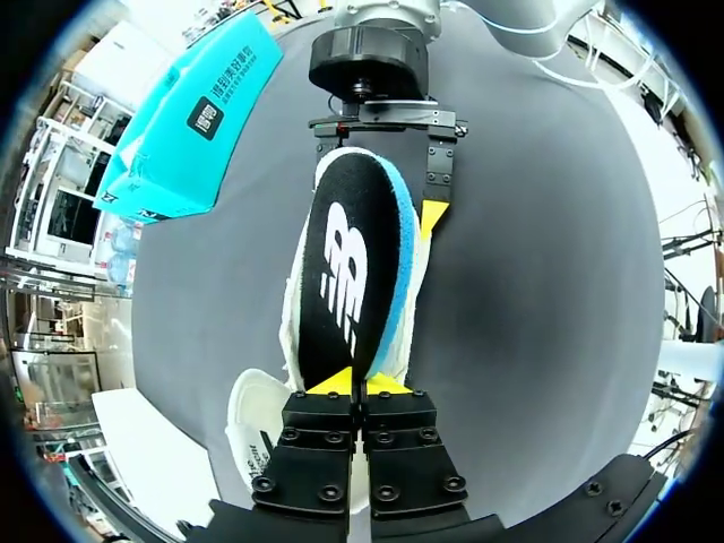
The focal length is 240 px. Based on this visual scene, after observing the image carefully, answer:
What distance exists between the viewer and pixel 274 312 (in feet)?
0.812

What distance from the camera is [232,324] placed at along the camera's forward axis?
0.262 metres

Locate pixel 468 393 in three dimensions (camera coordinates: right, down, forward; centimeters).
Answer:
(10.1, 10.8, 18.8)

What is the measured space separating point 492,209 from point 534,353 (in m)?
0.145

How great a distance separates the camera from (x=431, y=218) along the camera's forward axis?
174 millimetres

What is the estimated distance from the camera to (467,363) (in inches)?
7.56

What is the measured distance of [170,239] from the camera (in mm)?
324

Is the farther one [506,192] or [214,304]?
[214,304]

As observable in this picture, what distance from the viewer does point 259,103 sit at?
0.311m

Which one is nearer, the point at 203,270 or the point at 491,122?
the point at 491,122

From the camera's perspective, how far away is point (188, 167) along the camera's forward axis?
234mm

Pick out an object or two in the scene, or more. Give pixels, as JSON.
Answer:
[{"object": "insole", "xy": [348, 266]}]

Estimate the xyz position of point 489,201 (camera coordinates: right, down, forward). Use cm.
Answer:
(12.7, -7.4, 20.3)

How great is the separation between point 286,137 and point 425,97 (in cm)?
21.3

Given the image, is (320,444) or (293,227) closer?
(320,444)

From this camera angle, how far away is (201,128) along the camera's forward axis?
232mm

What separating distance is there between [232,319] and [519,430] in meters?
0.351

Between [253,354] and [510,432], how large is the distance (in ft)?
0.971
